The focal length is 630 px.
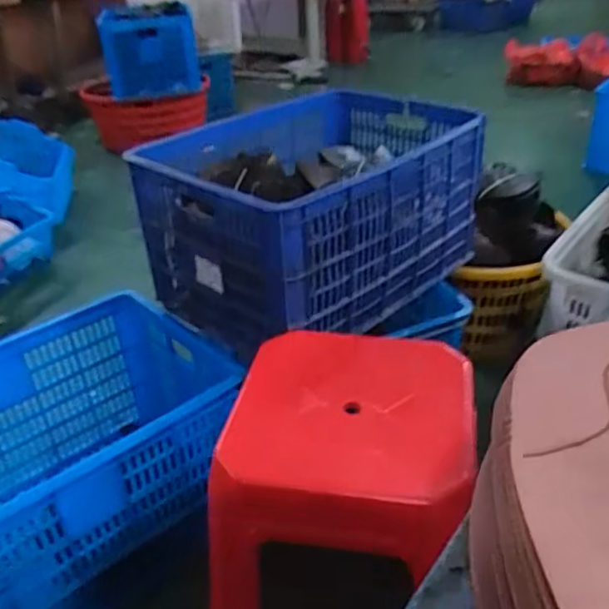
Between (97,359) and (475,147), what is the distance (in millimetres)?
895

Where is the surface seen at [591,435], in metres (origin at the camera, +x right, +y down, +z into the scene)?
(0.117, 0.053, 0.256)

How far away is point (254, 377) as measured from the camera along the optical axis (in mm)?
841

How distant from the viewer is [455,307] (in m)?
1.249

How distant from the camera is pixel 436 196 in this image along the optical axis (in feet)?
3.996

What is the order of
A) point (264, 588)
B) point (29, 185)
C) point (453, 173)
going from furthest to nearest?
point (29, 185) → point (453, 173) → point (264, 588)

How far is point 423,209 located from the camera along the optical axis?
1186mm

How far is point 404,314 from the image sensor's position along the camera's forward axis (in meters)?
1.218

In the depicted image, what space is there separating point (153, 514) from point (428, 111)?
0.976 meters

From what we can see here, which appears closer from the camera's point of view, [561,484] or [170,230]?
[561,484]

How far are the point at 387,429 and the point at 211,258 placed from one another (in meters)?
0.444

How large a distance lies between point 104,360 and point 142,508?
0.403m

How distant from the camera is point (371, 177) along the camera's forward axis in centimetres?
100.7

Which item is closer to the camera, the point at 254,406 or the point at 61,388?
the point at 254,406

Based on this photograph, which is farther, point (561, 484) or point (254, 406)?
point (254, 406)

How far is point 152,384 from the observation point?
1355 millimetres

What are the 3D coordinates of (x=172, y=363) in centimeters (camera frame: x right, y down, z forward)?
(-27.1, 12.0, 129.1)

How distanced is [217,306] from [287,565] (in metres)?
0.506

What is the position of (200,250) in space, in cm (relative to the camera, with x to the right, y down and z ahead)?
(-17.9, -9.3, 107.9)

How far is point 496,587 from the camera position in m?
0.232

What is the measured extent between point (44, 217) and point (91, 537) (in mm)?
1459

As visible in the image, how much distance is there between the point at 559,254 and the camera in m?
1.454

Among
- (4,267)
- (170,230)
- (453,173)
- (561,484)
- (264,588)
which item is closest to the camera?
(561,484)
